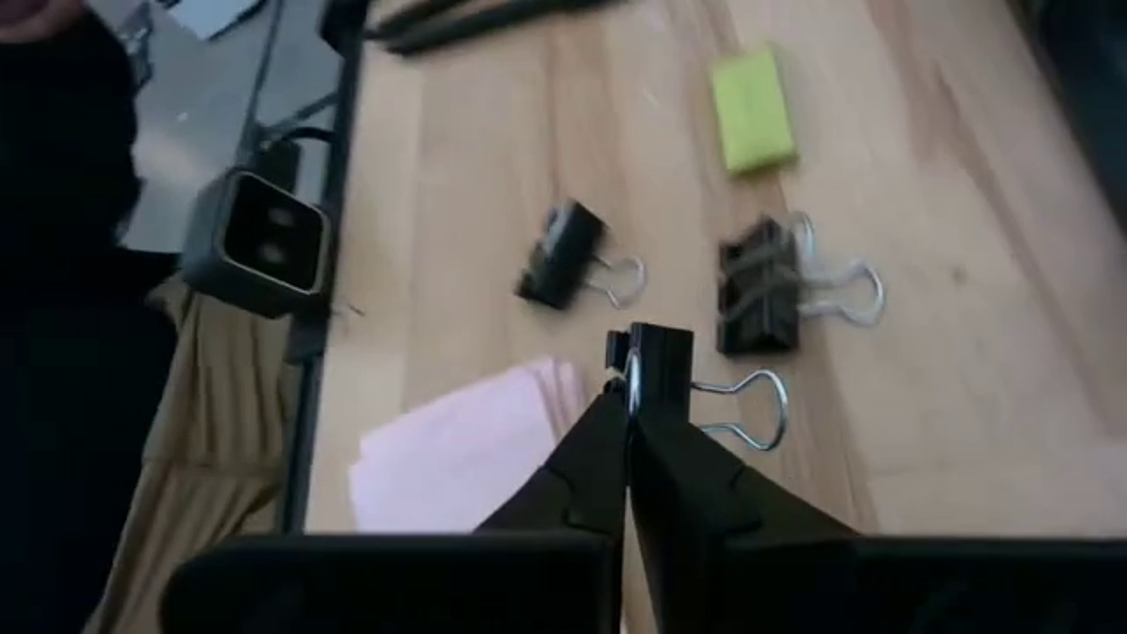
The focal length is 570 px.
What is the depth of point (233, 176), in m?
0.215
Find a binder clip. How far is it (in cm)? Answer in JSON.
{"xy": [560, 258], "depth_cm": 17.8}
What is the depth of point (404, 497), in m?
0.169
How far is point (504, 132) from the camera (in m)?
0.227
